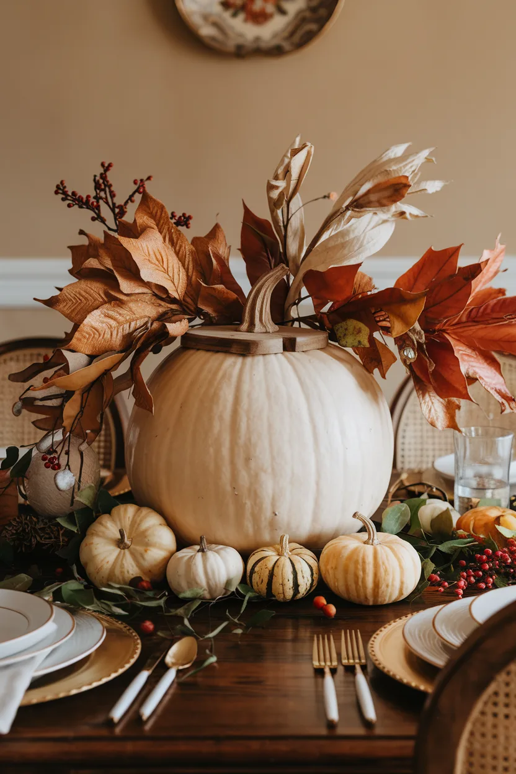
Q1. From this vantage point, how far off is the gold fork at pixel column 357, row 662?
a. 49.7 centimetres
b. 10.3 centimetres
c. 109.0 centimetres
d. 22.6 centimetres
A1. c

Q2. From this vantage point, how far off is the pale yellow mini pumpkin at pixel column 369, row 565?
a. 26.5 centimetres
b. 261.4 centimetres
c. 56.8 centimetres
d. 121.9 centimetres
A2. d

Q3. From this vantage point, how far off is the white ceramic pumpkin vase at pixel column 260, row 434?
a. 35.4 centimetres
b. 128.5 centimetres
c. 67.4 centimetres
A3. b

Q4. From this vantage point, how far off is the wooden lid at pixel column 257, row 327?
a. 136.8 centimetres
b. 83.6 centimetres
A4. a

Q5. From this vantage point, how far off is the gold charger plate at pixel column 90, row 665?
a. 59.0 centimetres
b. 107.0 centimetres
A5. b

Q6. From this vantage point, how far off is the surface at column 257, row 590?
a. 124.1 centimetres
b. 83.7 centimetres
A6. a

